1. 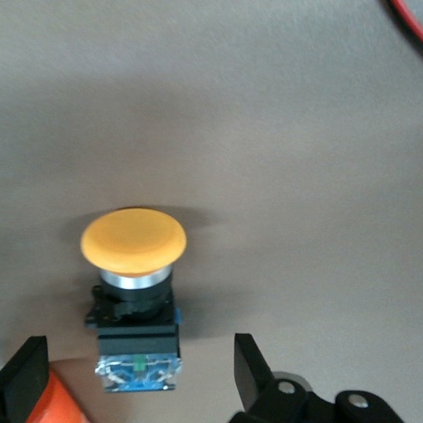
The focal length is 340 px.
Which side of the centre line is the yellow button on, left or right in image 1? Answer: left
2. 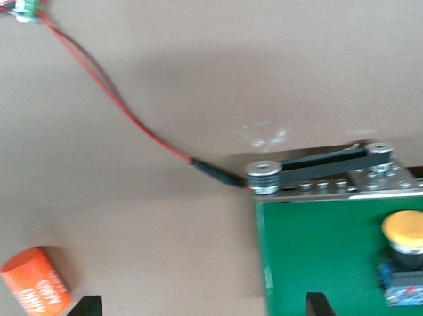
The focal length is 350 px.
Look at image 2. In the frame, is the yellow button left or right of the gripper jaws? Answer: right
